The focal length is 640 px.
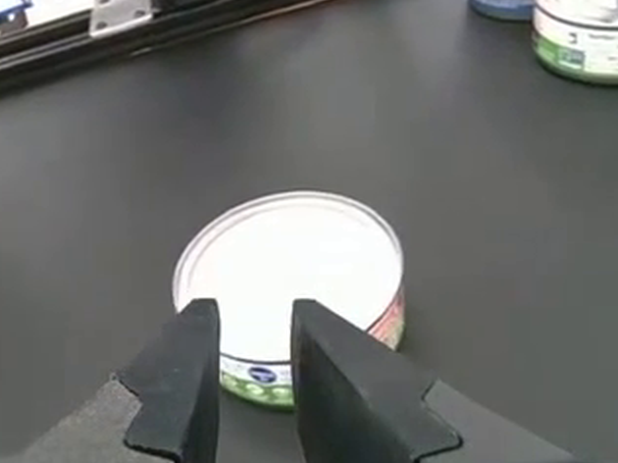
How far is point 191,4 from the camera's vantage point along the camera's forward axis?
0.48 m

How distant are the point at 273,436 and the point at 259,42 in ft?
1.01

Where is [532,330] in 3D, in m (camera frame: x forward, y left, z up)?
(0.248, -0.079, -0.036)

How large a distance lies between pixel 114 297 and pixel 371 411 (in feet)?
0.79

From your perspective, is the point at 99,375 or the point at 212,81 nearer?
the point at 99,375

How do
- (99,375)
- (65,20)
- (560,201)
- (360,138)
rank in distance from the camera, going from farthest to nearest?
(65,20), (360,138), (560,201), (99,375)

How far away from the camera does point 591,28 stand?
1.090 feet

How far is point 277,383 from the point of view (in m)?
0.22

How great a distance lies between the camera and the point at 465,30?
415 millimetres

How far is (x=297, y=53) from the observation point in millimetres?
432

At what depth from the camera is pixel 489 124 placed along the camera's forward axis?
342 millimetres

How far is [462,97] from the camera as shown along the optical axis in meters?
0.36

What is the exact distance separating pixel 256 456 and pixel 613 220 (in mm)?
173

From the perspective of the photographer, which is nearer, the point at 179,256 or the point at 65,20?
the point at 179,256

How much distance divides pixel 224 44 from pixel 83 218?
192 millimetres

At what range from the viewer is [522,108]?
1.138 feet

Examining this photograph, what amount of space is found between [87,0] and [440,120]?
379mm

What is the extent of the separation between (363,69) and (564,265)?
187mm

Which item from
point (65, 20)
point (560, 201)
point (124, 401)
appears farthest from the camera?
point (65, 20)

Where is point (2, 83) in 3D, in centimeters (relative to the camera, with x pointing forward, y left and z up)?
(47.9, 24.6, 12.0)

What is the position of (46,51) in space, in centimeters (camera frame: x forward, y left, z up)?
(47.9, 20.9, 14.4)

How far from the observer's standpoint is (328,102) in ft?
1.25
